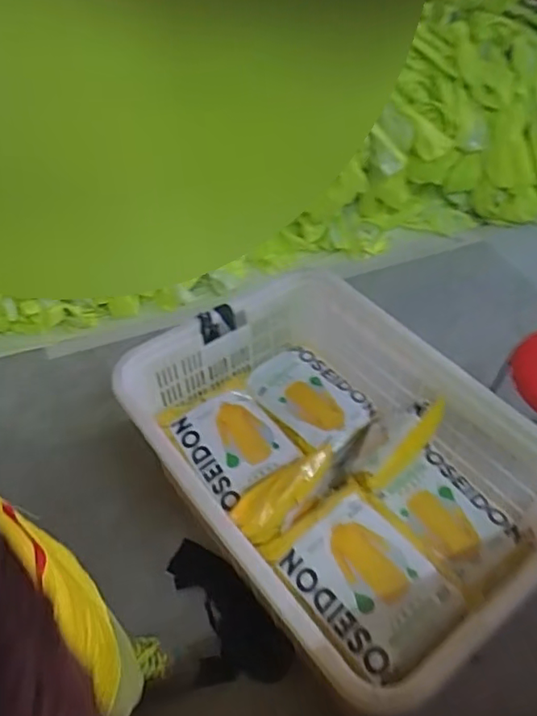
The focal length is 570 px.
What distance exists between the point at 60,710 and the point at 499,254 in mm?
2038

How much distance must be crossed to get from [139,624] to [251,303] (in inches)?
29.05

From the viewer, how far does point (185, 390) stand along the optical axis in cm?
130.3

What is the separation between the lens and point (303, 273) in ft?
4.291

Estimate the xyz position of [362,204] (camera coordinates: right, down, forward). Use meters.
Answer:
(0.331, -0.542, 1.996)

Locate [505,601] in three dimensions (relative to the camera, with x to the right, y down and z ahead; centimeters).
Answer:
(34.8, 35.8, 83.3)

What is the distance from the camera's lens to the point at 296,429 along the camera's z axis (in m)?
1.272

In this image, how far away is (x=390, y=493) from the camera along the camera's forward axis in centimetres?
114.7

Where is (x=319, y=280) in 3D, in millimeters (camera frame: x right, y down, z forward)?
(116, -174, 1282)

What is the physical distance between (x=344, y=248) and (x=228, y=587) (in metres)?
1.240

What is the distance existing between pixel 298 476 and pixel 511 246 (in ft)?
4.461

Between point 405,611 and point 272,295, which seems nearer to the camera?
point 405,611

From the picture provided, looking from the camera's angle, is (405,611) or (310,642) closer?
(310,642)

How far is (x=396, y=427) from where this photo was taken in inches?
45.39

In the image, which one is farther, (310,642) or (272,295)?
(272,295)

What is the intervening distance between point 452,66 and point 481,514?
5.554 ft

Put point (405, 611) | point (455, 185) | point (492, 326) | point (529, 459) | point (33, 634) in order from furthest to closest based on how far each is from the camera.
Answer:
point (455, 185), point (492, 326), point (529, 459), point (405, 611), point (33, 634)

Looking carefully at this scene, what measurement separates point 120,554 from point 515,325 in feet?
4.468

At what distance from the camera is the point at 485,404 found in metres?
1.165

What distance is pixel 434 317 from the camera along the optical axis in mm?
1870

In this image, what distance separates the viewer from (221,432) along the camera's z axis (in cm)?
121.0

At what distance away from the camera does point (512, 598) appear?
833mm

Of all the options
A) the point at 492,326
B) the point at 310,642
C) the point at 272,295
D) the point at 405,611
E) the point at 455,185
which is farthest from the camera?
the point at 455,185
